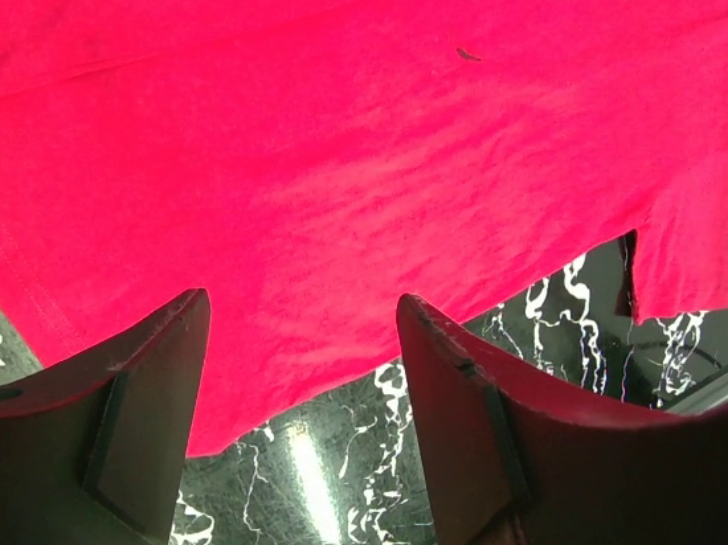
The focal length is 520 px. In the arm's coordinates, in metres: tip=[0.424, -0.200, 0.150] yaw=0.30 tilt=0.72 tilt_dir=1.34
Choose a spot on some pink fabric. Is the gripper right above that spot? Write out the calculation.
Pink fabric: pixel (314, 118)
Where the gripper would land: (201, 211)
Error right in the picture ≈ 0.062 m
Error up in the picture ≈ 0.047 m
Picture right, in the arm's axes = (cos(yaw), sin(yaw)) = (cos(0.30), sin(0.30)) = (0.955, 0.296)
Picture up, in the arm's axes = (-sin(yaw), cos(yaw)) = (-0.296, 0.955)
Move = error right * picture right + error up * picture up = 0.062 * (0.955, 0.296) + 0.047 * (-0.296, 0.955) = (0.045, 0.063) m
Target = tip + move = (0.424, -0.200) + (0.045, 0.063) = (0.469, -0.137) m
Distance to move = sqrt(0.045^2 + 0.063^2) = 0.077 m
Lined up (within 0.02 m)? 0.077 >= 0.02, so no
